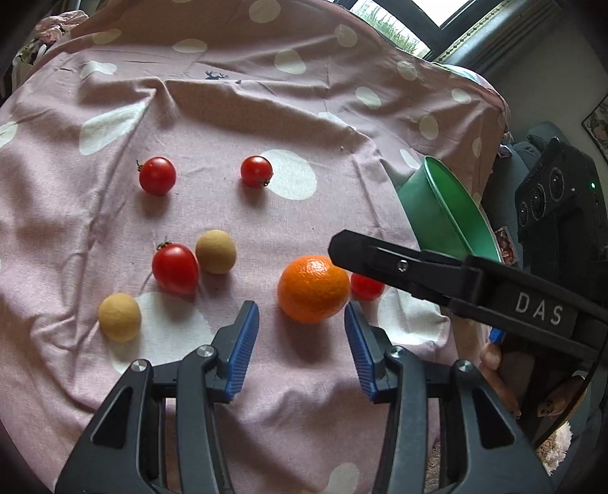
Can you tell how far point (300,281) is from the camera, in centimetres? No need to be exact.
The depth is 13 cm.
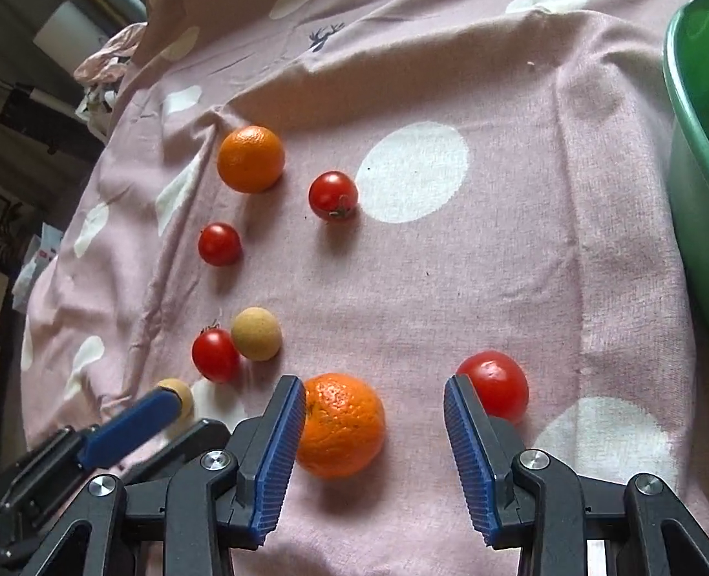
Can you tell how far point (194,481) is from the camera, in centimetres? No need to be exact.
The depth is 7 cm.
